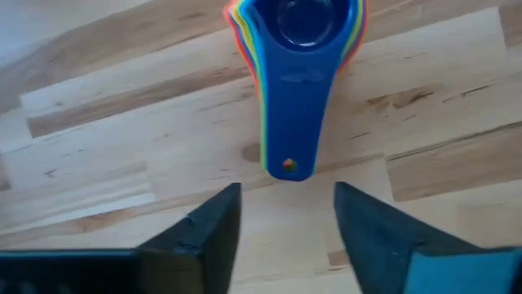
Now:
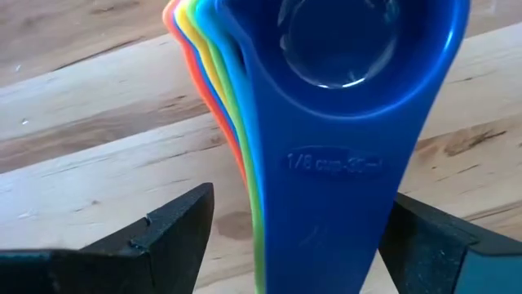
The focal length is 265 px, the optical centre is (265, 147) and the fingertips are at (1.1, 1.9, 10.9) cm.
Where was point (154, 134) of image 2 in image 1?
[207, 91]
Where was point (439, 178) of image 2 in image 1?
[390, 123]
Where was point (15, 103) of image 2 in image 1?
[123, 73]
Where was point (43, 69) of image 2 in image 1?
[144, 52]
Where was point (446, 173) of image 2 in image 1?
[394, 120]
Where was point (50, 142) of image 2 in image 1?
[142, 96]
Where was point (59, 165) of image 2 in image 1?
[146, 111]
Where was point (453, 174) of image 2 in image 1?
[399, 121]
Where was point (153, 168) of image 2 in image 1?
[204, 113]
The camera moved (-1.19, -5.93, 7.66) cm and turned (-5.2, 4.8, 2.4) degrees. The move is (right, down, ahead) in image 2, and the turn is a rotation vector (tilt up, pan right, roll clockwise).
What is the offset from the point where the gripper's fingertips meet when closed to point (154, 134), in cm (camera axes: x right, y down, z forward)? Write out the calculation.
Same point in image 1: (207, 91)
Lens distortion: small
Without the rotation = (207, 91) rotated by (5.2, -4.8, -2.4) degrees = (179, 67)
Shift in y = 67 - 134 = -67 px
Pixels from centre = 67 - 147 = -80 px
Depth = (focal length · move down - pixels from centre · move ahead) / shift = (265 · (-5.93) - (-80) · 7.66) / (-67) = (-1571.45 - (-612.8)) / (-67) = -958.65 / (-67) = 14.3 cm
Right of the camera = (x - centre x) · depth / focal length = (154 - 265) · 14.3 / 265 = -6.0 cm
Down from the camera = (y - centre y) · depth / focal length = (134 - 147) · 14.3 / 265 = -0.7 cm
Offset = (right, down, depth) - fingertips = (-6.0, -0.7, 14.3) - (1.1, 1.9, 10.9) = (-7.1, -2.6, 3.4) cm
Between the fingers? no
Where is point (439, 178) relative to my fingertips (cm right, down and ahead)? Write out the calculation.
Same point in image 1: (390, 123)
Lens distortion: small
Without the rotation = (390, 123) rotated by (5.2, -4.8, -2.4) degrees = (364, 95)
Shift in y = 95 - 178 = -83 px
Pixels from centre = 95 - 147 = -52 px
Depth = (focal length · move down - pixels from centre · move ahead) / shift = (265 · (-5.93) - (-52) · 7.66) / (-83) = (-1571.45 - (-398.32)) / (-83) = -1173.13 / (-83) = 14.1 cm
Right of the camera = (x - centre x) · depth / focal length = (439 - 265) · 14.1 / 265 = 9.3 cm
Down from the camera = (y - centre y) · depth / focal length = (178 - 147) · 14.1 / 265 = 1.6 cm
Offset = (right, down, depth) - fingertips = (9.3, 1.6, 14.1) - (1.1, 1.9, 10.9) = (8.2, -0.3, 3.2) cm
Between the fingers? no
